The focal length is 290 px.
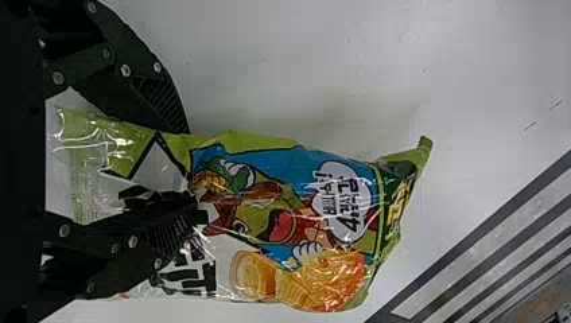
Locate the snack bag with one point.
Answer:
[283,209]

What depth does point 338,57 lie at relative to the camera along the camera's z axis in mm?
218

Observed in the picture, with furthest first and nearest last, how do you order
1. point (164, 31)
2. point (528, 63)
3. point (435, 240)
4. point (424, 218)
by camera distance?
point (435, 240) → point (424, 218) → point (528, 63) → point (164, 31)

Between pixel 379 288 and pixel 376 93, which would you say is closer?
pixel 376 93

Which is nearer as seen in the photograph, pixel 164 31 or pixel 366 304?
pixel 164 31

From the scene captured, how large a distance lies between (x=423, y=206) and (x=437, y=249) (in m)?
0.133

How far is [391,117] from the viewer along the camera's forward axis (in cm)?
26.0

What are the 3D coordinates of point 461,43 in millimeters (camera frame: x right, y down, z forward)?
(142, -97, 241)

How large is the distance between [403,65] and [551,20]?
0.161 m

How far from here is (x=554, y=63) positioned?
0.302 meters

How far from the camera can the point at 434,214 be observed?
1.260 feet

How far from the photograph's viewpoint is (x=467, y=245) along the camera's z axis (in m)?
2.429

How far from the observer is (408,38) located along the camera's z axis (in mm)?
220

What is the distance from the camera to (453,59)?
247 millimetres

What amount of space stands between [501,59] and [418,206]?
0.178 m

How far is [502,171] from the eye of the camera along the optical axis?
39.1 cm

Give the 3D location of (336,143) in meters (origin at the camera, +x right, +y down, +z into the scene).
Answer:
(0.041, -0.015, 0.263)

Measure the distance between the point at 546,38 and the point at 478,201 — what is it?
0.725ft
